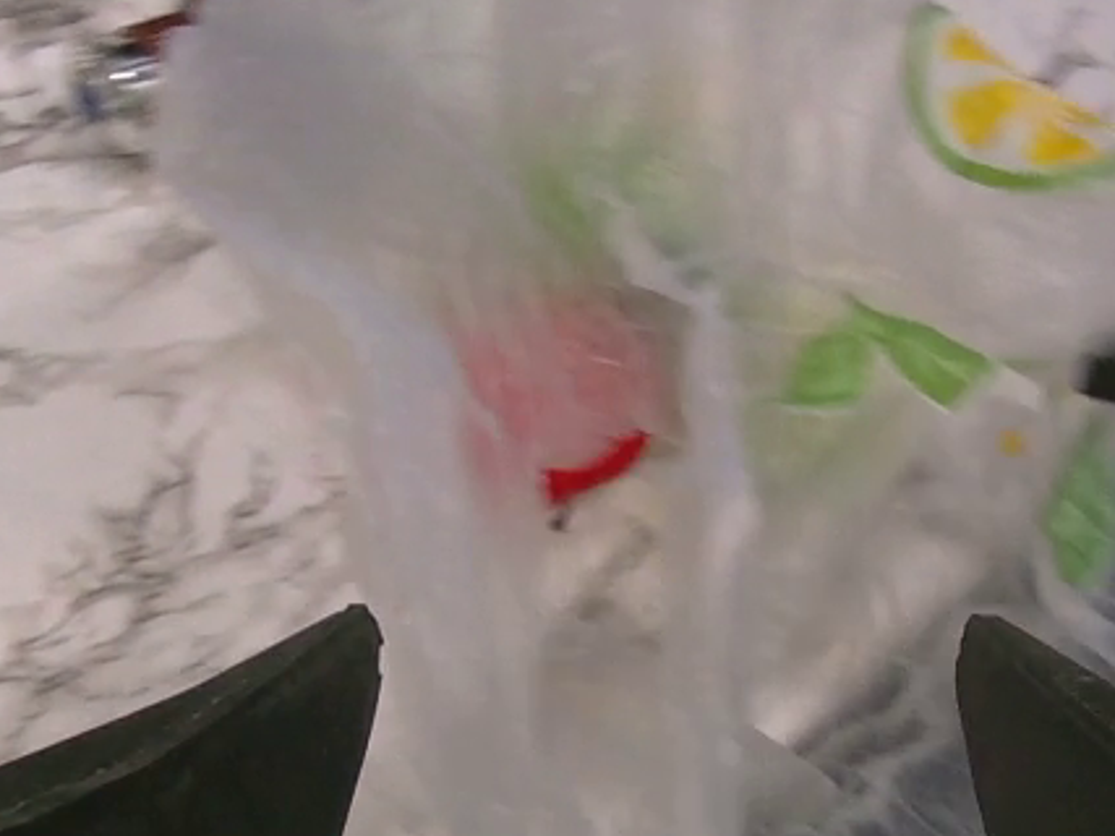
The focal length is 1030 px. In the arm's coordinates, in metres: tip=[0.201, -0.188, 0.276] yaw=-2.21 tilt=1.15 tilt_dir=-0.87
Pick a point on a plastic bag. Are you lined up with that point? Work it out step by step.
Plastic bag: at (607, 178)
Going straight down, the gripper lands at: (368, 703)
Offset right in the picture ≈ 0.019 m
Offset up in the picture ≈ 0.120 m
Picture right, in the arm's axes = (cos(yaw), sin(yaw)) = (cos(-2.21), sin(-2.21)) = (-0.597, -0.803)
Picture up, in the arm's axes = (-sin(yaw), cos(yaw)) = (0.803, -0.597)
Move = offset right * picture right + offset up * picture up = 0.019 * (-0.597, -0.803) + 0.120 * (0.803, -0.597) = (0.085, -0.087) m
Goal = tip + move = (0.201, -0.188) + (0.085, -0.087) = (0.286, -0.275) m
Length of the move = sqrt(0.085^2 + (-0.087)^2) = 0.122 m
Lined up (within 0.02 m)? 0.122 >= 0.02, so no
